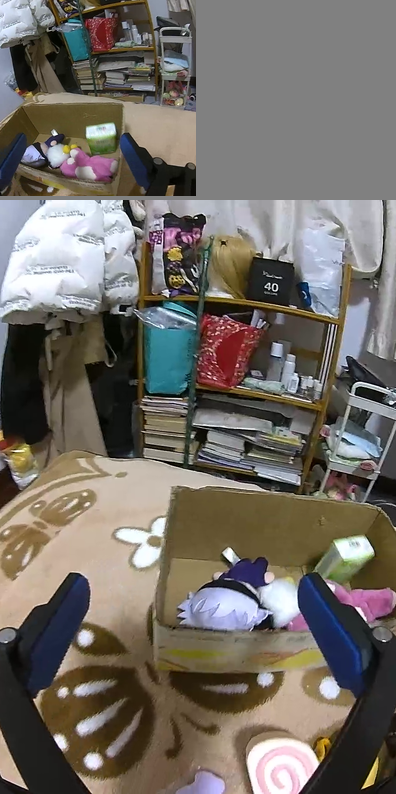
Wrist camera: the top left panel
The depth at the pink plush located at 91,167 is 19.1 cm.
The depth at the spot at pixel 62,105 is 26.0 cm.
The depth at the cardboard box located at 74,110 is 26.2 cm.
The depth at the spot at pixel 61,17 is 85.4 cm.
The depth at the spot at pixel 25,4 is 63.1 cm.
The depth at the spot at pixel 86,161 is 19.9 cm.
